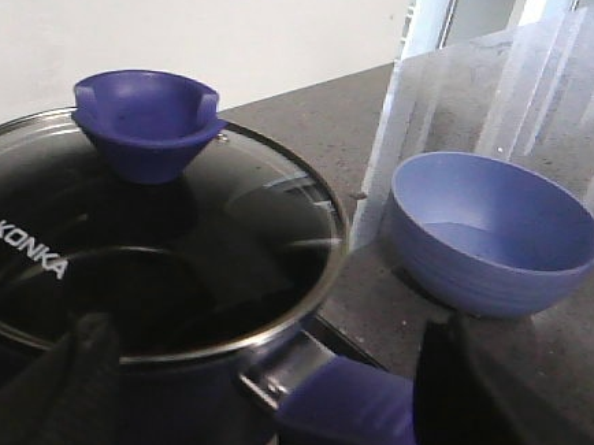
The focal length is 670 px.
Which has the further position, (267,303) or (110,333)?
(267,303)

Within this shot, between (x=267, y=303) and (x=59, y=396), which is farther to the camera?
(x=267, y=303)

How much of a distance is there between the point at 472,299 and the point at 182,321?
275 mm

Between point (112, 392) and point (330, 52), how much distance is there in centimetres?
70.8

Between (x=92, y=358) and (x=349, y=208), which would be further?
(x=349, y=208)

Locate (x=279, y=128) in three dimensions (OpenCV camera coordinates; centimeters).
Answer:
(-1.7, -9.4, 66.7)

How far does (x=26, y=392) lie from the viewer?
8.5cm

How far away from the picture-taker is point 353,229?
0.550 meters

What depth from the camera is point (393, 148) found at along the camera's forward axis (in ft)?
2.204

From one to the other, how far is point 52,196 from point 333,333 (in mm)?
236

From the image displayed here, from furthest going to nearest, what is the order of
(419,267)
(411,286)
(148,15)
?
1. (148,15)
2. (411,286)
3. (419,267)

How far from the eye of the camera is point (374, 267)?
0.512 meters

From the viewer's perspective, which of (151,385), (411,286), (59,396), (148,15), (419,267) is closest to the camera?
(59,396)

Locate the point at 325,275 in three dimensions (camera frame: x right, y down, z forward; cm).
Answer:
(1.0, 2.0, 25.6)

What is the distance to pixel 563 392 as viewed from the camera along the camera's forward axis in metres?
0.442

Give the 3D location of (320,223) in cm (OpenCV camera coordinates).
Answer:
(1.0, 0.1, 28.5)

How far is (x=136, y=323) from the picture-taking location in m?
0.217

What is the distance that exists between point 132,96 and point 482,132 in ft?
1.784

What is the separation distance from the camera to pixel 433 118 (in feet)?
2.444

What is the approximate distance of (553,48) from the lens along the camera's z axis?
101.7 centimetres

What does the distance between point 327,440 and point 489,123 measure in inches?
23.90

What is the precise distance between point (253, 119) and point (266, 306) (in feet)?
1.494

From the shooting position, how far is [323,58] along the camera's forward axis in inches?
30.33
